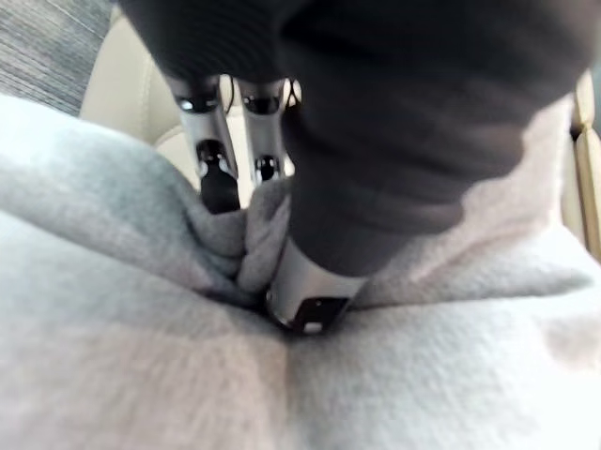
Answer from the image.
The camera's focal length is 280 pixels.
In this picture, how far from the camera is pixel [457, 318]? 3.2 in
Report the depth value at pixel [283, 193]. 3.7 in
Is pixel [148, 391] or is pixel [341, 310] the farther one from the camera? Pixel [341, 310]
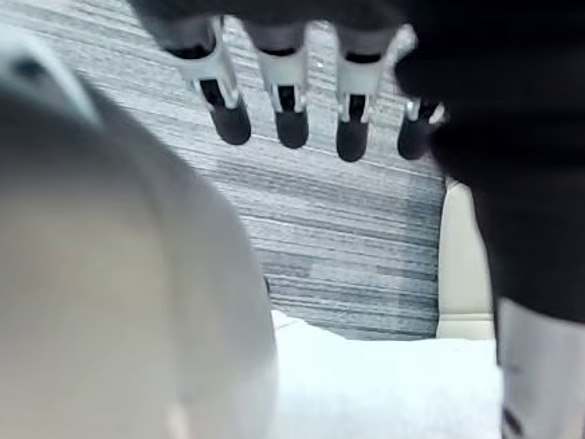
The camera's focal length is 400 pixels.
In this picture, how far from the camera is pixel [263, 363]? 3.6 in
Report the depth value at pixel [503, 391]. 2.6 in
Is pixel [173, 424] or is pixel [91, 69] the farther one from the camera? Pixel [91, 69]
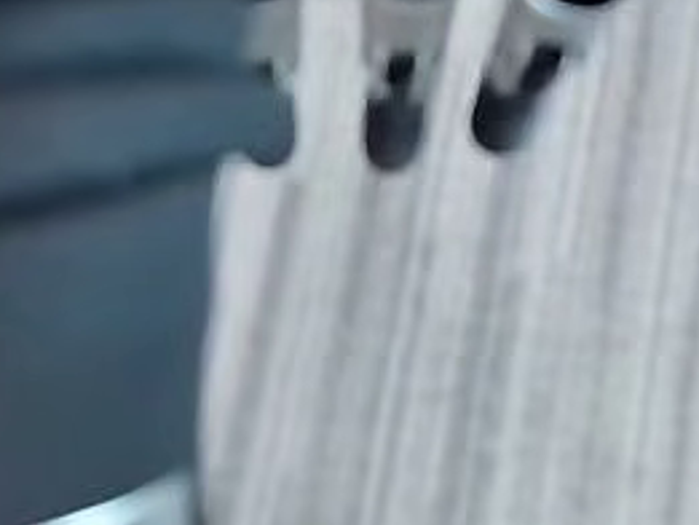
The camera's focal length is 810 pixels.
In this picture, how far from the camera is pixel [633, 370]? 22.4 in
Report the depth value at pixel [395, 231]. 24.8 in
